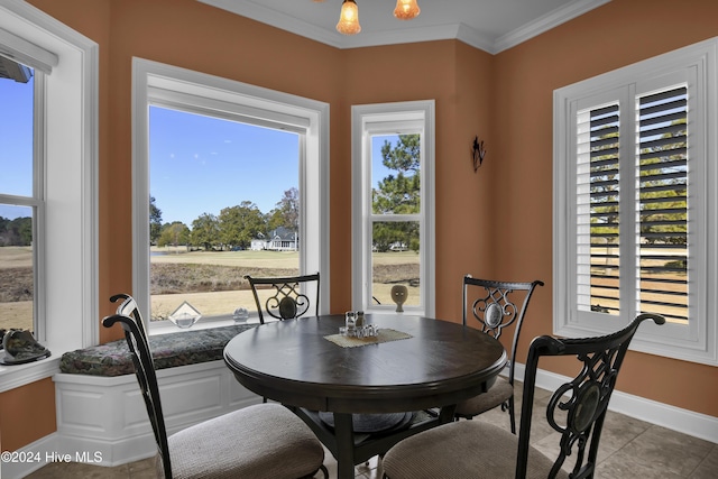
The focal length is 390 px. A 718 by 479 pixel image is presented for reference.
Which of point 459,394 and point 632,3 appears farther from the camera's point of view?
point 632,3

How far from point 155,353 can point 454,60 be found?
3.15 m

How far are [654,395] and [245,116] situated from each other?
3.64 meters

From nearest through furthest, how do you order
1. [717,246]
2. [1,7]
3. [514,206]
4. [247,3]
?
[1,7]
[717,246]
[247,3]
[514,206]

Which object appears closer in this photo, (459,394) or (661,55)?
(459,394)

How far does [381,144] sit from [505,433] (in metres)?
2.64

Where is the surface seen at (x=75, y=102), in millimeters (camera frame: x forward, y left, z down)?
(2357, 1708, -825)

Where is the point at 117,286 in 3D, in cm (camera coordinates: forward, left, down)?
(251, 155, 30)

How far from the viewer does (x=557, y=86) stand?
10.5 ft

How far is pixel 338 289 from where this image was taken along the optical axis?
343cm

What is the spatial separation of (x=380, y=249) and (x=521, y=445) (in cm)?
253

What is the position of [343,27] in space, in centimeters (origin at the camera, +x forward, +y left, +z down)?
(180, 7, -98)

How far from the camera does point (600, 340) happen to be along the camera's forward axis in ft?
3.38

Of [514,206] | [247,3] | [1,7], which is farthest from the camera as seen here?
[514,206]

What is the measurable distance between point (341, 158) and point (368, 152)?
294mm

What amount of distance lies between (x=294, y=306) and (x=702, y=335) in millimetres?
2551

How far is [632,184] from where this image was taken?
107 inches

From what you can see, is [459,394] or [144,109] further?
[144,109]

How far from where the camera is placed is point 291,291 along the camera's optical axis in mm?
2727

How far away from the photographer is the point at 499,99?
11.9ft

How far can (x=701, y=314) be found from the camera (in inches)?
95.1

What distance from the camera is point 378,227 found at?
11.7 feet

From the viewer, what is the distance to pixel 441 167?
3.36 m
